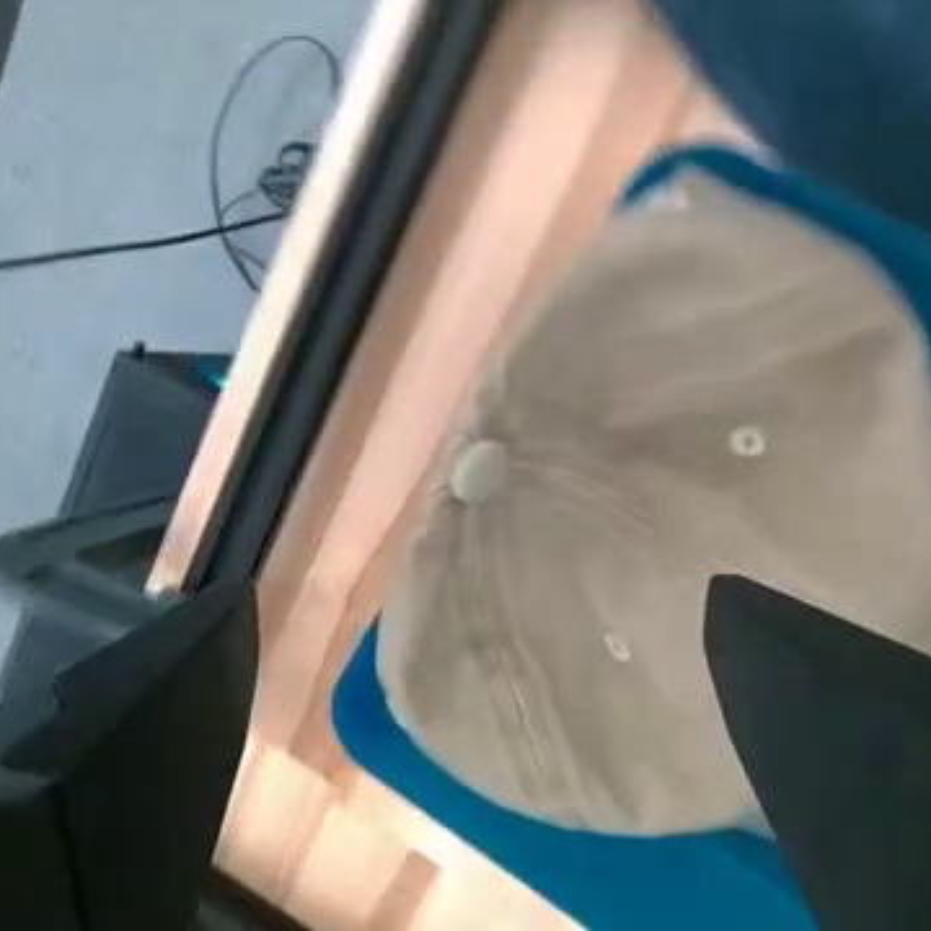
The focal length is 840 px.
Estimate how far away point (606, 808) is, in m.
0.215
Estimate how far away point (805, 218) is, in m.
0.194
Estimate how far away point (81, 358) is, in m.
1.300
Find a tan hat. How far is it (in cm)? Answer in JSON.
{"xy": [696, 440], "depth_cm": 20.1}
